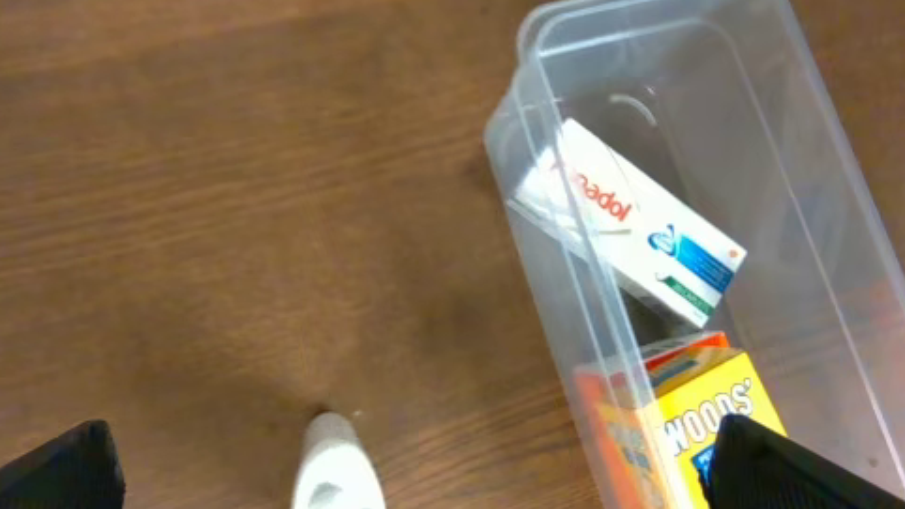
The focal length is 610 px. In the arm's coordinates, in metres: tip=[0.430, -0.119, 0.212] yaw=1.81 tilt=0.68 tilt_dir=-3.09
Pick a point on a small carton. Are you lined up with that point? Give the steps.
Small carton: pixel (674, 260)
Going straight down, the gripper lands at: (349, 391)
Offset right in the image: about 0.166 m
Offset up in the image: about 0.070 m
Image right, in the arm's axes = (cos(yaw), sin(yaw)) = (cos(1.81), sin(1.81)) = (-0.237, 0.972)
Image up, in the arm's axes = (-sin(yaw), cos(yaw)) = (-0.972, -0.237)
Move = offset right * image right + offset up * image up = 0.166 * (-0.237, 0.972) + 0.070 * (-0.972, -0.237) = (-0.107, 0.145) m
Goal = tip + move = (0.430, -0.119) + (-0.107, 0.145) = (0.323, 0.026) m
Length of the move = sqrt((-0.107)^2 + 0.145^2) = 0.180 m
Lined up (within 0.02 m)? 0.180 >= 0.02, so no
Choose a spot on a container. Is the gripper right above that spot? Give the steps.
Container: pixel (667, 59)
Going straight down, the gripper lands at: (349, 391)
Offset right in the image: about 0.164 m
Offset up in the image: about 0.178 m
Image right, in the arm's axes = (cos(yaw), sin(yaw)) = (cos(1.81), sin(1.81)) = (-0.237, 0.972)
Image up, in the arm's axes = (-sin(yaw), cos(yaw)) = (-0.972, -0.237)
Move = offset right * image right + offset up * image up = 0.164 * (-0.237, 0.972) + 0.178 * (-0.972, -0.237) = (-0.212, 0.117) m
Goal = tip + move = (0.430, -0.119) + (-0.212, 0.117) = (0.218, -0.002) m
Length of the move = sqrt((-0.212)^2 + 0.117^2) = 0.242 m
Lined up (within 0.02 m)? 0.242 >= 0.02, so no
